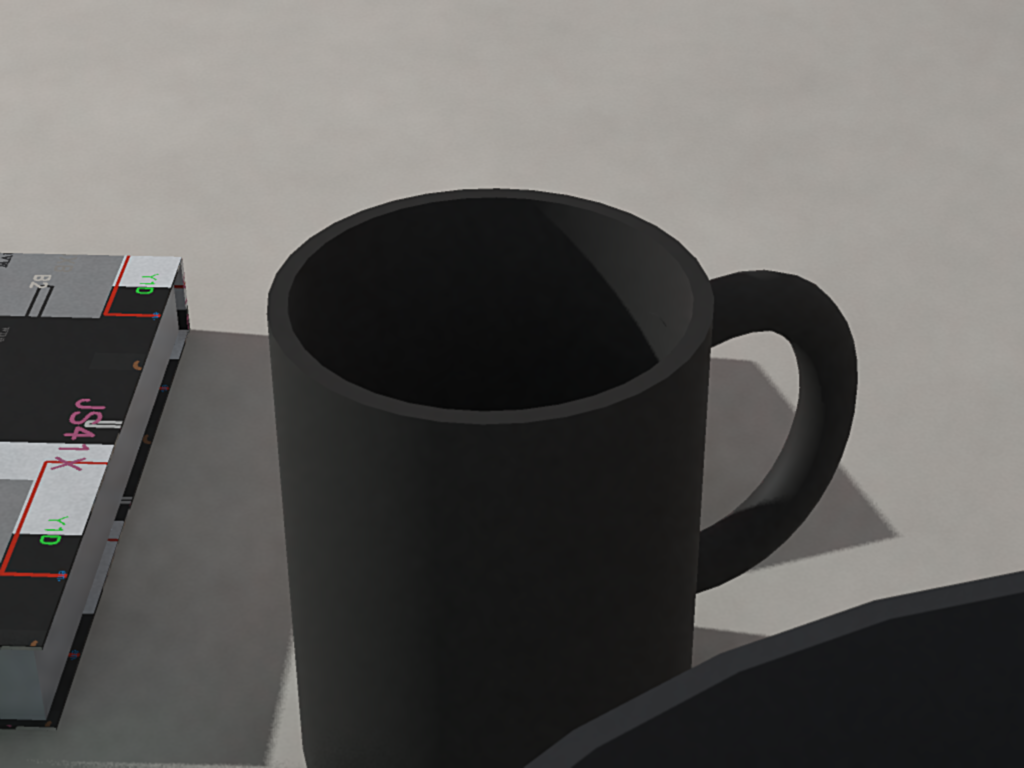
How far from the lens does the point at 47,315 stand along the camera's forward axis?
424 millimetres

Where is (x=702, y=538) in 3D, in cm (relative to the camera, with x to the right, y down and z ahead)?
(3.3, 2.6, 35.2)

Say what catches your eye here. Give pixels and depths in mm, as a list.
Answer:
- mug [515,517]: 283 mm

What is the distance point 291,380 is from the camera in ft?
0.950

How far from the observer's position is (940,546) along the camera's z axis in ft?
1.281

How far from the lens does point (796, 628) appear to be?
7.74 inches

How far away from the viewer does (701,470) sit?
1.014ft

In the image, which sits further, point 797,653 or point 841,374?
point 841,374

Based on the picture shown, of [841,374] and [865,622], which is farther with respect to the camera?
[841,374]

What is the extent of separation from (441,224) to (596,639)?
72 mm

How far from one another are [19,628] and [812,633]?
184 millimetres

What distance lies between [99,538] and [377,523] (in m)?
0.112

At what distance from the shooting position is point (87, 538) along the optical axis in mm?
376

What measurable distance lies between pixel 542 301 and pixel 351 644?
0.066 metres

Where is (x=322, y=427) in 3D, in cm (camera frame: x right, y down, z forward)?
(-2.6, 0.6, 28.7)

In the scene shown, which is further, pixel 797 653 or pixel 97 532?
pixel 97 532

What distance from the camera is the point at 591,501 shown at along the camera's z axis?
0.286 metres

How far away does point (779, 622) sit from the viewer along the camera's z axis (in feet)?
1.222
